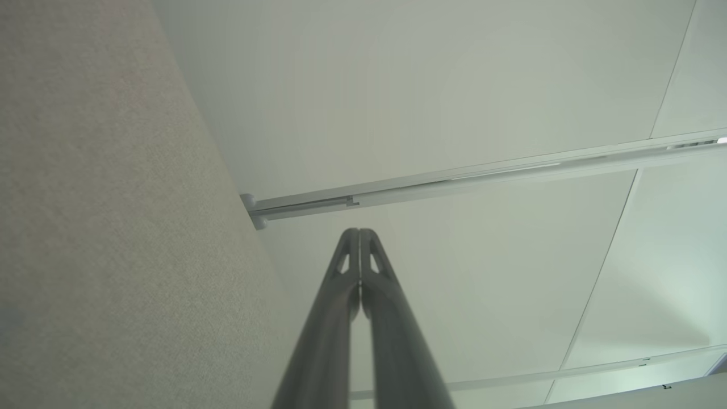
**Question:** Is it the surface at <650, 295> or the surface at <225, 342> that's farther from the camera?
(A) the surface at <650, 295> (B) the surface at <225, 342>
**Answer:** (A) the surface at <650, 295>

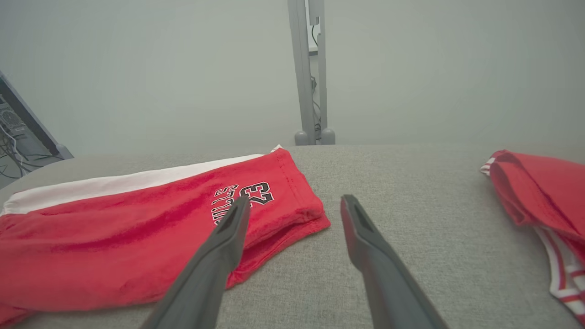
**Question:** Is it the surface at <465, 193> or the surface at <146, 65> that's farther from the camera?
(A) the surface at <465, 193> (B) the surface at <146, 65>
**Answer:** (B) the surface at <146, 65>

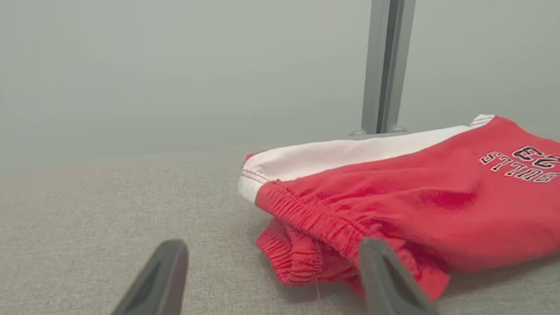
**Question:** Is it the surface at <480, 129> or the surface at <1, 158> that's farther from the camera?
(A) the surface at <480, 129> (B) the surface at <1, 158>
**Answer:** (B) the surface at <1, 158>

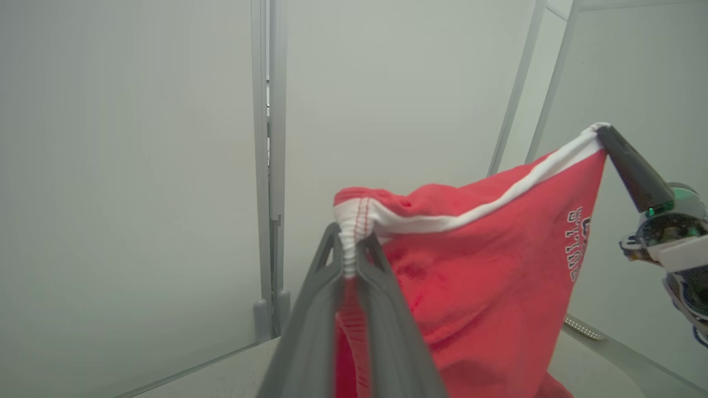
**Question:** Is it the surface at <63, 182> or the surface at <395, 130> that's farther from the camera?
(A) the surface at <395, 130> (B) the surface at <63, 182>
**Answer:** (A) the surface at <395, 130>

